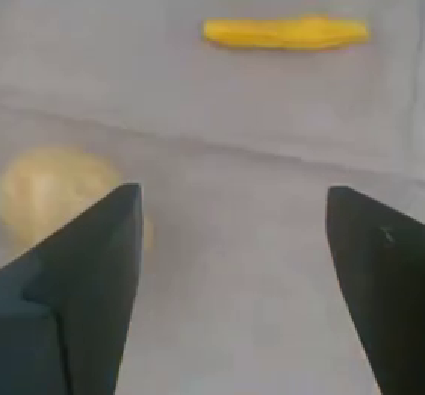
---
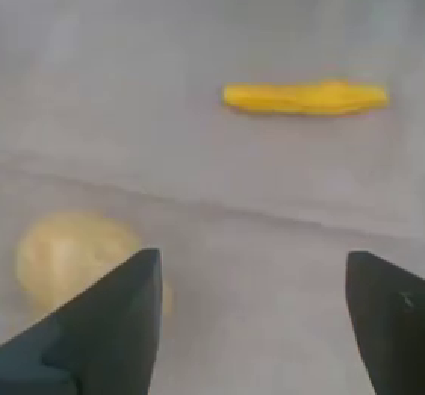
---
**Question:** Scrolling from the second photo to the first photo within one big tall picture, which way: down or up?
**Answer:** Down.

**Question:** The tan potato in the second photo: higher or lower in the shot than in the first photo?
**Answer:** Lower.

